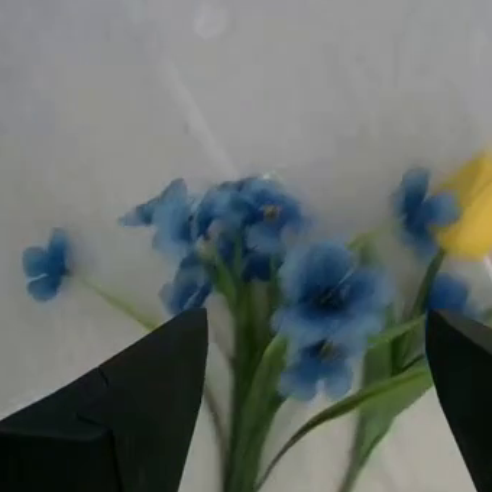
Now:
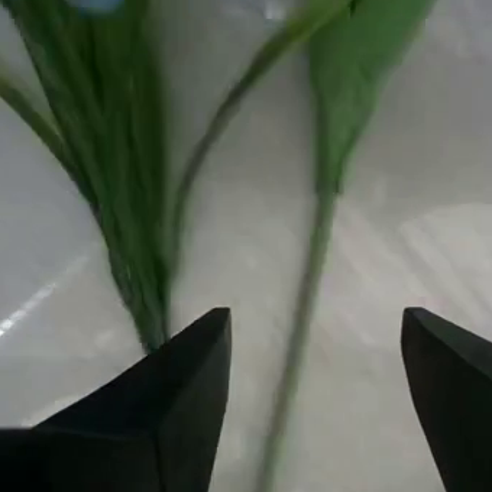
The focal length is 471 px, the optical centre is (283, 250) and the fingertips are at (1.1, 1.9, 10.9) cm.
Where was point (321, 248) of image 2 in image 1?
[350, 488]
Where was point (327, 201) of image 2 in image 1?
[355, 470]
